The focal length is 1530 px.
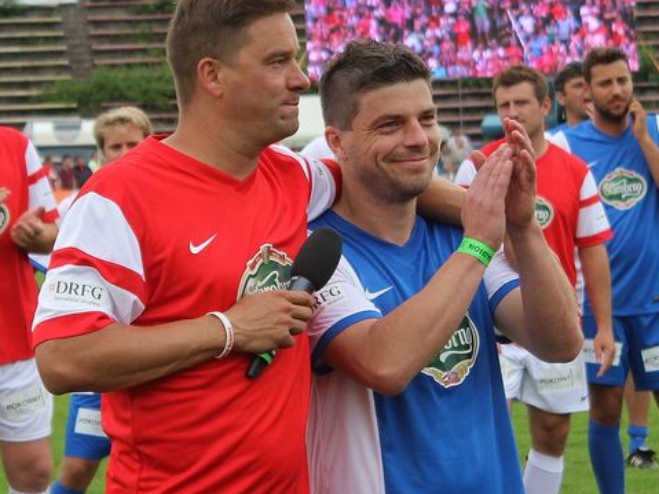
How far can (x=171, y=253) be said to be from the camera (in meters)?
3.23

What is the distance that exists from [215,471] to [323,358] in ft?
1.26

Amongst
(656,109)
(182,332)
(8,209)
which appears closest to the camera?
(182,332)

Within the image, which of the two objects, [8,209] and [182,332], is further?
[8,209]

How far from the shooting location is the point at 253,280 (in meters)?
3.34

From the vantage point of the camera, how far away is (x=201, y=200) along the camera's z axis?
3.32 metres

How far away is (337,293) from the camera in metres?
3.45

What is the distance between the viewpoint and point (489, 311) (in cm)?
365

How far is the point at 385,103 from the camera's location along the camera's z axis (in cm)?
347

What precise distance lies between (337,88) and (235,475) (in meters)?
0.93

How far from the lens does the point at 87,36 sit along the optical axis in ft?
151

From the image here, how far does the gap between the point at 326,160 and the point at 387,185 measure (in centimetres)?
39

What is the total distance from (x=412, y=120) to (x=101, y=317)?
2.77 feet

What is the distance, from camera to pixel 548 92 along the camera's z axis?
689 centimetres

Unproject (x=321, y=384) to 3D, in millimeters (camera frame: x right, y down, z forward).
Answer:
(-19, 324, 3601)

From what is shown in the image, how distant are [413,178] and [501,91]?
3.44 metres

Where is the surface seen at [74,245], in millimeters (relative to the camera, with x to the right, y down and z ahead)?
(-526, -3, 3171)

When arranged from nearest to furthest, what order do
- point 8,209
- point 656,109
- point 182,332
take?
1. point 182,332
2. point 8,209
3. point 656,109

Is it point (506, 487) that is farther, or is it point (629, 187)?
point (629, 187)

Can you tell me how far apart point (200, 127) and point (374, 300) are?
563 mm

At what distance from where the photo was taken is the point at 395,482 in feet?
11.4

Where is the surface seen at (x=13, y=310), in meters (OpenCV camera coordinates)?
(-1.30, 0.26, 6.31)
